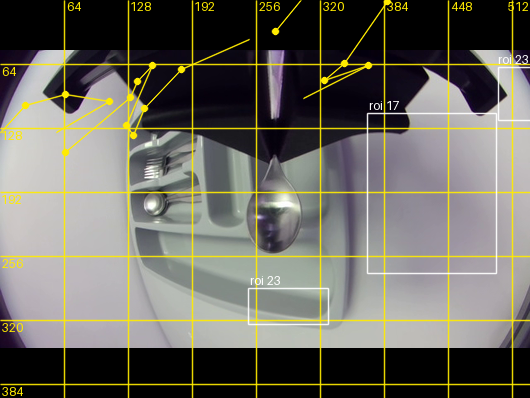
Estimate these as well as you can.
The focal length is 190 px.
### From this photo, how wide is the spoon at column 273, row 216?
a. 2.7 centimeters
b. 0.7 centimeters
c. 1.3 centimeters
a

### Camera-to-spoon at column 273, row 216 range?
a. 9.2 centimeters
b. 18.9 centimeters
a

